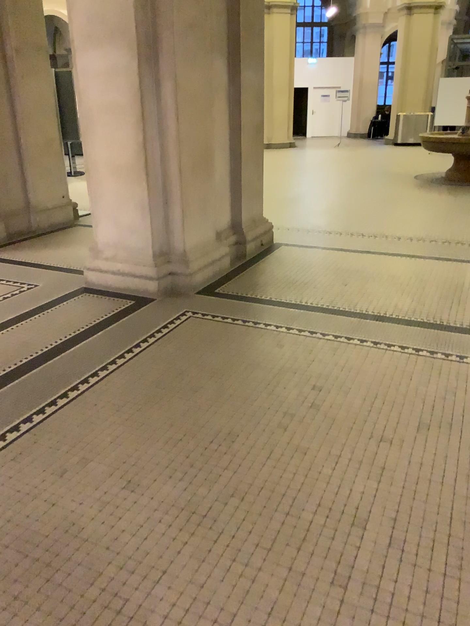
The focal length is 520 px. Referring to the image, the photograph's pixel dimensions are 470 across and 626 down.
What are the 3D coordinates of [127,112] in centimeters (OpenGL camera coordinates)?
(-76, 137, -368)

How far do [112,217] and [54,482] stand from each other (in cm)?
246

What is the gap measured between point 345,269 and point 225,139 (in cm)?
153

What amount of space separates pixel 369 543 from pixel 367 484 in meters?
0.29

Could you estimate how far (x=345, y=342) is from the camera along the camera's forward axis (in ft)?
10.4

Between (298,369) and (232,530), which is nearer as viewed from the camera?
(232,530)

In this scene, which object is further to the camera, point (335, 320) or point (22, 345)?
point (335, 320)

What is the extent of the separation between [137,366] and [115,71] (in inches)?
83.4

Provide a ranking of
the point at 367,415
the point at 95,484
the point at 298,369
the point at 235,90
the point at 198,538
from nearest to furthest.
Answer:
the point at 198,538 → the point at 95,484 → the point at 367,415 → the point at 298,369 → the point at 235,90

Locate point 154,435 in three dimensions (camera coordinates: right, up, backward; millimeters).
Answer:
(-355, -576, -2314)

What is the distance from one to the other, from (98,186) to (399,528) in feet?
10.7

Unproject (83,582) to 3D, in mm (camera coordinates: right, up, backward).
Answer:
(-461, -845, -1589)

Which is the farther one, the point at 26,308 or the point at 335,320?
the point at 26,308

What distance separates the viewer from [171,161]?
382 cm

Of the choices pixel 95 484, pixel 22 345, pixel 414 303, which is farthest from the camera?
pixel 414 303

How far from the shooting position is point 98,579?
1.60 metres

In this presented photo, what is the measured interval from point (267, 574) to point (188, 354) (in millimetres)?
1594

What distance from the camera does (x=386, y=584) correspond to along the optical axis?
1.58 metres

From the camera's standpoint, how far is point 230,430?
2342 millimetres

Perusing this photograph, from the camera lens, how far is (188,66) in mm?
3814

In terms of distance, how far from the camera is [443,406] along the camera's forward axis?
250 cm

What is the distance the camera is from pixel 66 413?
2490 millimetres

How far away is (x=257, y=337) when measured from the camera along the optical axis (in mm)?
3275
